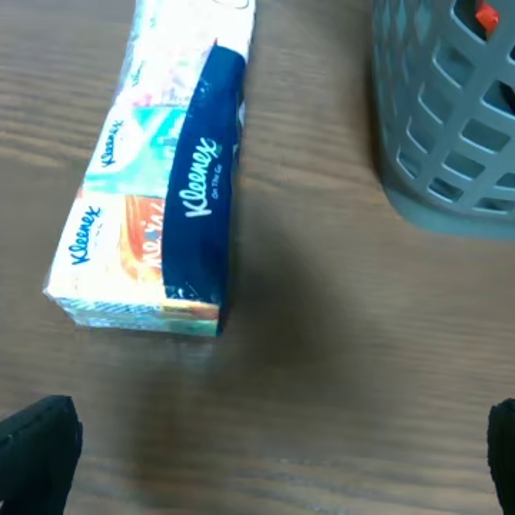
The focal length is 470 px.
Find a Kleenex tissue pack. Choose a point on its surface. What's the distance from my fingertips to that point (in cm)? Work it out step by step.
Where the fingertips would meet: pixel (278, 422), depth: about 9.5 cm
Kleenex tissue pack: pixel (139, 266), depth: about 20.2 cm
Ahead = object depth - fingertip depth = 20.2 - 9.5 = 10.7 cm
Right of the fingertips: about -6.2 cm
Down from the fingertips: about -3.0 cm
Distance = sqrt(ahead^2 + right^2 + down^2) = sqrt(10.7^2 + (-6.2)^2 + (-3.0)^2) = 12.7 cm
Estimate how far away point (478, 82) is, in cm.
19.1
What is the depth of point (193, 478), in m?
0.21
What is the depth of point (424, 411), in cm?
24.5
